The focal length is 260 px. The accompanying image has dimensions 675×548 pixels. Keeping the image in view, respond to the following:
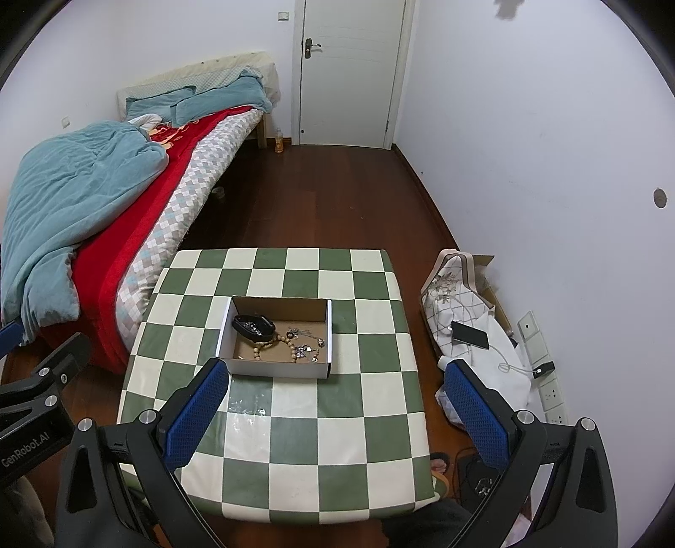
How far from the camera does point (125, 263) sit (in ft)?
1.651

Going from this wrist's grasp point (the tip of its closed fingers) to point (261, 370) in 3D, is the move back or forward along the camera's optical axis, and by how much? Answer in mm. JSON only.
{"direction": "forward", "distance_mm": 272}

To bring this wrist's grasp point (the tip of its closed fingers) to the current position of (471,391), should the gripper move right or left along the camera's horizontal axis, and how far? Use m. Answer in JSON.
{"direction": "right", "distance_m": 0.051}

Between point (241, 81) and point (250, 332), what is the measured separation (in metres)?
2.082

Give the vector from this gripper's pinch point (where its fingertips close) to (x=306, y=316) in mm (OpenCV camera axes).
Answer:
(-58, 21, 362)

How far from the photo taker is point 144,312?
49.9 centimetres

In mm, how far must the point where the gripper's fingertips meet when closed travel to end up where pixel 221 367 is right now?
58

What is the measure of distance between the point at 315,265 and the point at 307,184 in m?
1.279

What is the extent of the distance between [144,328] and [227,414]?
0.275 m

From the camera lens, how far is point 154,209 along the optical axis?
0.655m

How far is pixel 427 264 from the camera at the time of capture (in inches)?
50.90

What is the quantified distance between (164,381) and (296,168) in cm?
182.4

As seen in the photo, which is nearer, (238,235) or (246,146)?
(238,235)

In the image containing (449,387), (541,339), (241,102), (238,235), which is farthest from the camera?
(241,102)

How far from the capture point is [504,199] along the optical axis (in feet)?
2.787

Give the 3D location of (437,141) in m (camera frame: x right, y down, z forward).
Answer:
(0.642, -0.917, 1.366)

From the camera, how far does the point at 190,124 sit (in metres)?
1.268

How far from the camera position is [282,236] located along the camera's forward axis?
1.332 m

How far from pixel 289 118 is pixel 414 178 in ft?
4.032

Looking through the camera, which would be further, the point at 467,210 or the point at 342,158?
the point at 342,158

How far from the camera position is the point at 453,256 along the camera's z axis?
846mm

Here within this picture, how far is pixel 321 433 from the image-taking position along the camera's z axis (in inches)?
14.65

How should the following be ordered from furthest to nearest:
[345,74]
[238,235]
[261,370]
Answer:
[345,74] → [238,235] → [261,370]

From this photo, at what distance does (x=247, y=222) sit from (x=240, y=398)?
46.83 inches

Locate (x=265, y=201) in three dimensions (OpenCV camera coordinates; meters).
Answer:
(-0.444, -0.538, 1.536)

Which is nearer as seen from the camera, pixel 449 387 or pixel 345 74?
pixel 449 387

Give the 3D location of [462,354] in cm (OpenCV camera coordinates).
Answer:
(40.6, 21.7, 74.7)
